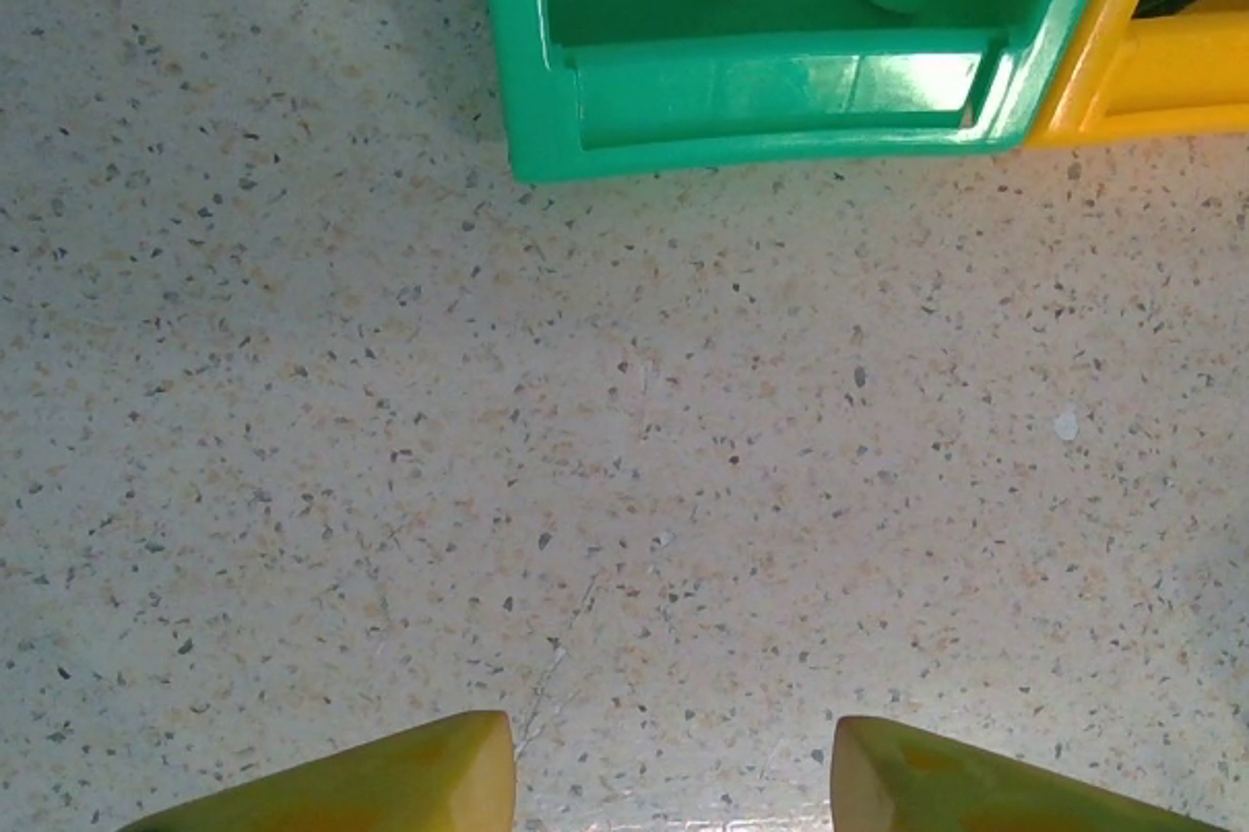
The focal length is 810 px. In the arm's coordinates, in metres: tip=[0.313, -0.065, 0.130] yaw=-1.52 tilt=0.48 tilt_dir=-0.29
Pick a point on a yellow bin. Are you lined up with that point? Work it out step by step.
Yellow bin: pixel (1231, 62)
Where the gripper would land: (595, 583)
Error right in the picture ≈ 0.143 m
Error up in the picture ≈ 0.125 m
Picture right, in the arm's axes = (cos(yaw), sin(yaw)) = (cos(-1.52), sin(-1.52)) = (0.051, -0.999)
Picture up, in the arm's axes = (-sin(yaw), cos(yaw)) = (0.999, 0.051)
Move = error right · picture right + error up · picture up = 0.143 · (0.051, -0.999) + 0.125 · (0.999, 0.051) = (0.132, -0.136) m
New position = tip + move = (0.313, -0.065) + (0.132, -0.136) = (0.445, -0.201) m
Length of the move = √(0.132² + (-0.136)²) = 0.190 m
Lined up (within 0.02 m)? 0.190 ≥ 0.02, so no
